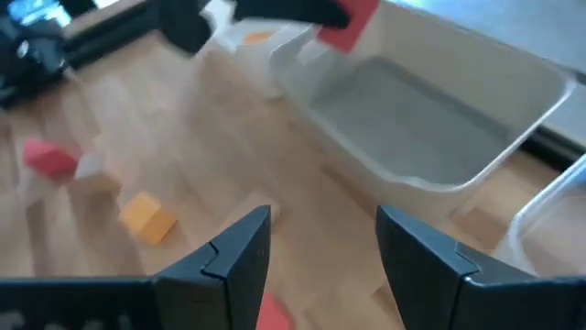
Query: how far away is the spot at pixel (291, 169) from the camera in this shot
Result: about 0.298 meters
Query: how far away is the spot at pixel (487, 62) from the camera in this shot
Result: about 0.238 meters
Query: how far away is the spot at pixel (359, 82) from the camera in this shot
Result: about 0.335 meters
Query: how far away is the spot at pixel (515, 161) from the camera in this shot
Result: about 0.257 meters
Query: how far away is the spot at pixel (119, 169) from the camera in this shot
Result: about 0.332 meters
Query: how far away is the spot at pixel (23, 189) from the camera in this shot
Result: about 0.336 meters
